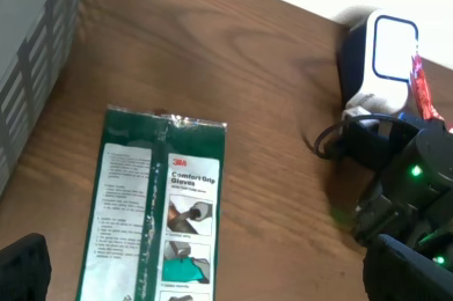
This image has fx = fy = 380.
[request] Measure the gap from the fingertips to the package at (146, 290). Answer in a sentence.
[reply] Measured from the fingertips, the package is 0.317 meters away.
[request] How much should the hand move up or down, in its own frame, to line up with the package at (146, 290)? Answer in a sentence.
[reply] The up/down offset of the package at (146, 290) from the tool axis, in the gripper frame, is 0.245 meters down.
